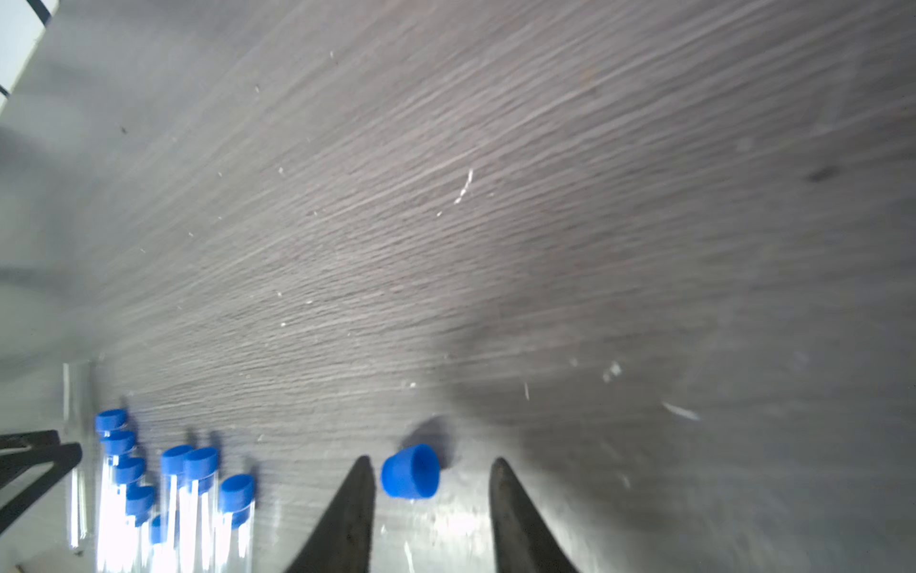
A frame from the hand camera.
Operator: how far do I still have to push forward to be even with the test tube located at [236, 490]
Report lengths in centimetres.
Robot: approx. 4 centimetres
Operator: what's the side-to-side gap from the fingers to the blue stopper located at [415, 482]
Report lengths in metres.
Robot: left: 0.01 metres
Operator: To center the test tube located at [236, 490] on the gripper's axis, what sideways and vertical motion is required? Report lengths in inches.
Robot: left: 4 inches, down: 3 inches
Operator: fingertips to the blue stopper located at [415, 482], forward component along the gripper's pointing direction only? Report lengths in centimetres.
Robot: approx. 1 centimetre
